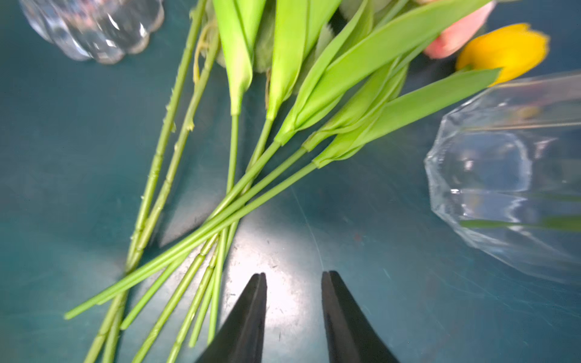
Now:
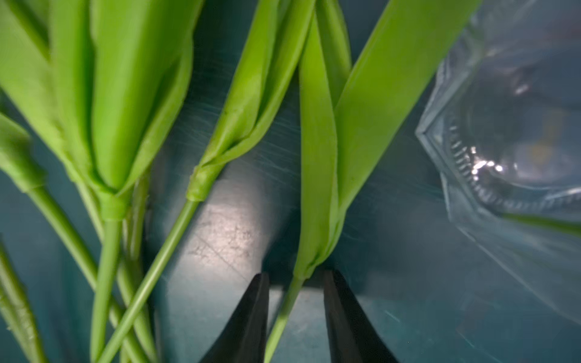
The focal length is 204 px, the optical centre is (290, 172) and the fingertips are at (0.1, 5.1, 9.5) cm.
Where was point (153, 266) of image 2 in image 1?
[259, 186]
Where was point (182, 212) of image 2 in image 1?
[294, 153]
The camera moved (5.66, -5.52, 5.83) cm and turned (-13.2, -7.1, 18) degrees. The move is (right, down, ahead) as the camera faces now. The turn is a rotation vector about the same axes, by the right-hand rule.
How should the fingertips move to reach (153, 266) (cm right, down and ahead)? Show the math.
Same point in image 1: (259, 186)
Lens distortion: small
With the camera's turn undone = (259, 186) rotated by (13.2, 7.1, -18) degrees = (283, 144)
Disparity in x = 283 − 153 = 130 px
Pixels from centre = 283 − 290 = -7 px
Depth = (focal length × move right − pixels from centre × move ahead) ÷ disparity = (204 × 5.66 − (-7) × 5.83) ÷ 130 = (1154.64 − (-40.81)) ÷ 130 = 1195.45 ÷ 130 = 9.2 cm
Right of the camera ≈ -6.2 cm
Down from the camera ≈ 4.0 cm
From the fingertips = (right, down, depth) − fingertips = (-6.2, 4.0, 9.2) − (0.1, 5.1, 9.5) = (-6.3, -1.1, -0.3) cm
If I closed now, would that point be between the fingertips? no
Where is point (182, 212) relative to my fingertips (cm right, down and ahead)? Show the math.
Same point in image 1: (294, 153)
Lens distortion: small
With the camera's turn undone = (294, 153) rotated by (13.2, 7.1, -18) degrees = (306, 100)
Disparity in x = 306 − 182 = 124 px
Pixels from centre = 306 − 290 = 16 px
Depth = (focal length × move right − pixels from centre × move ahead) ÷ disparity = (204 × 5.66 − 16 × 5.83) ÷ 124 = (1154.64 − 93.28) ÷ 124 = 1061.36 ÷ 124 = 8.6 cm
Right of the camera = (x − centre x) × depth ÷ focal length = (182 − 290) × 8.6 ÷ 204 = -4.6 cm
Down from the camera = (y − centre y) × depth ÷ focal length = (212 − 172) × 8.6 ÷ 204 = 1.7 cm
From the fingertips = (right, down, depth) − fingertips = (-4.6, 1.7, 8.6) − (0.1, 5.1, 9.5) = (-4.7, -3.4, -0.9) cm
If I closed now, would that point be between the fingertips? no
